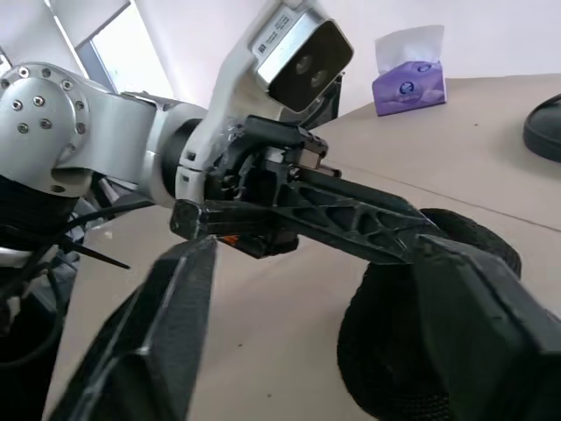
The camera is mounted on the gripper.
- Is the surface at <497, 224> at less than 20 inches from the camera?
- Yes
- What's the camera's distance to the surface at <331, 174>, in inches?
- 6.7 inches
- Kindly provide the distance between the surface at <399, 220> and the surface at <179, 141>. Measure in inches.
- 4.5 inches
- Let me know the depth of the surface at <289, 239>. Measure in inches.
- 6.3 inches
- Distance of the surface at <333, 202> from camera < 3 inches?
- No
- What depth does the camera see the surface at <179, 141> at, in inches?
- 6.8 inches
